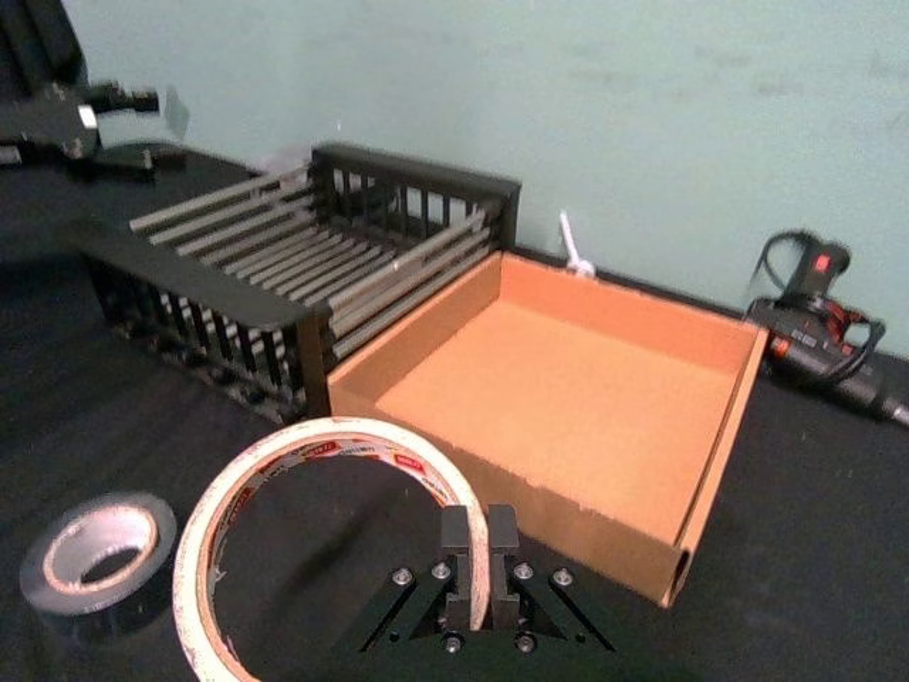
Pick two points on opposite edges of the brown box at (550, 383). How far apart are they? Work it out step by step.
True size ≈ 20.2 cm
Edge pixels: (412, 313), (722, 472)
Size in pixels = √((722 - 412)² + (472 - 313)²) = 348 px
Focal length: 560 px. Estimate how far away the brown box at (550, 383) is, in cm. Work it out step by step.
Depth = focal length · true size / size in pixels = 560 · 20.2 / 348 = 32.5 cm
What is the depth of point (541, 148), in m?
0.506
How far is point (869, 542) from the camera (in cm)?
27.3
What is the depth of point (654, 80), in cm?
42.7
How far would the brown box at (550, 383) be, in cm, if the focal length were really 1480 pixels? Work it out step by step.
Depth = focal length · true size / size in pixels = 1480 · 20.2 / 348 = 85.9 cm
